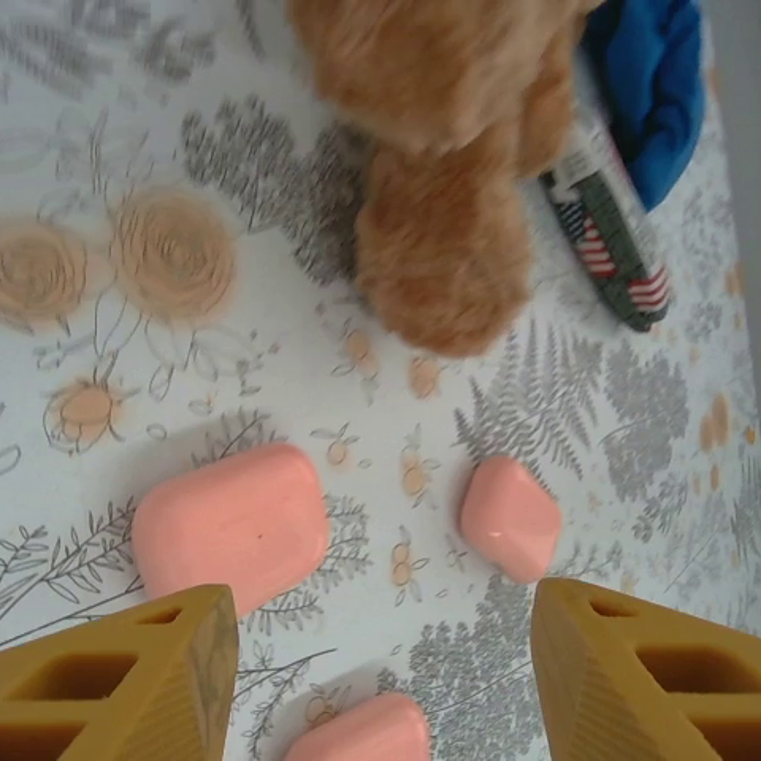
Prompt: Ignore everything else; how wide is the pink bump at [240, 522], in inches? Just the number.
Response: 2.2

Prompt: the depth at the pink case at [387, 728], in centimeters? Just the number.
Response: 20.9

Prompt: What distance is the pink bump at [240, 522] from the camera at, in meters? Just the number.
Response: 0.174

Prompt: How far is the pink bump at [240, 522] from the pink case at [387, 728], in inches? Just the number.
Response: 3.7

